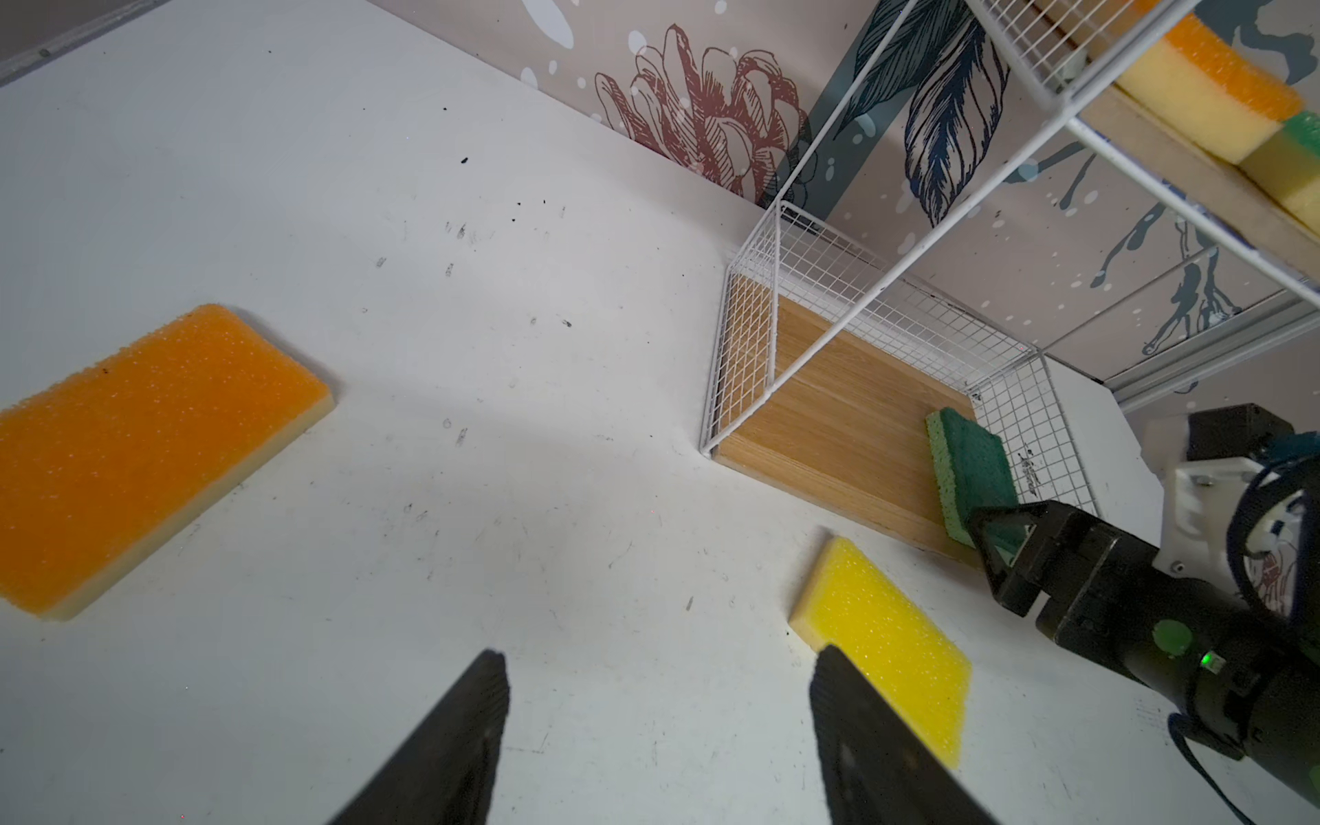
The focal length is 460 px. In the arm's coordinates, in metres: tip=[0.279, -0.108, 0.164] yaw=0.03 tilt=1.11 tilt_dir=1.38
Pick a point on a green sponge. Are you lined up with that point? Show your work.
Green sponge: pixel (973, 474)
Where the gripper would land, going straight down: (513, 710)
Gap right in the image ≈ 0.345 m
Gap up in the image ≈ 0.159 m
Image right, in the arm's axes = (cos(yaw), sin(yaw)) = (cos(0.03), sin(0.03)) = (1.000, 0.030)
Image up, in the arm's axes = (-sin(yaw), cos(yaw)) = (-0.030, 1.000)
Move = gap right × image right + gap up × image up = 0.345 × (1.000, 0.030) + 0.159 × (-0.030, 1.000) = (0.340, 0.169) m
Goal = tip + move = (0.279, -0.108) + (0.340, 0.169) = (0.619, 0.061) m
Length of the move = √(0.340² + 0.169²) = 0.380 m
Lined up (within 0.02 m)? 0.380 ≥ 0.02, so no
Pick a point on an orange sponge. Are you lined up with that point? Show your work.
Orange sponge: pixel (126, 448)
Where the gripper would land, going straight down: (513, 710)
Gap right in the image ≈ -0.169 m
Gap up in the image ≈ 0.081 m
Image right, in the arm's axes = (cos(yaw), sin(yaw)) = (cos(0.03), sin(0.03)) = (1.000, 0.030)
Image up, in the arm's axes = (-sin(yaw), cos(yaw)) = (-0.030, 1.000)
Move = gap right × image right + gap up × image up = -0.169 × (1.000, 0.030) + 0.081 × (-0.030, 1.000) = (-0.171, 0.076) m
Goal = tip + move = (0.279, -0.108) + (-0.171, 0.076) = (0.108, -0.032) m
Length of the move = √((-0.171)² + 0.076²) = 0.187 m
Lined up (within 0.02 m)? 0.187 ≥ 0.02, so no
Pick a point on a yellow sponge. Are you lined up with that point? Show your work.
Yellow sponge: pixel (854, 614)
Where the gripper would land, going straight down: (513, 710)
Gap right in the image ≈ 0.198 m
Gap up in the image ≈ 0.049 m
Image right, in the arm's axes = (cos(yaw), sin(yaw)) = (cos(0.03), sin(0.03)) = (1.000, 0.030)
Image up, in the arm's axes = (-sin(yaw), cos(yaw)) = (-0.030, 1.000)
Move = gap right × image right + gap up × image up = 0.198 × (1.000, 0.030) + 0.049 × (-0.030, 1.000) = (0.197, 0.055) m
Goal = tip + move = (0.279, -0.108) + (0.197, 0.055) = (0.476, -0.053) m
Length of the move = √(0.197² + 0.055²) = 0.205 m
Lined up (within 0.02 m)? 0.205 ≥ 0.02, so no
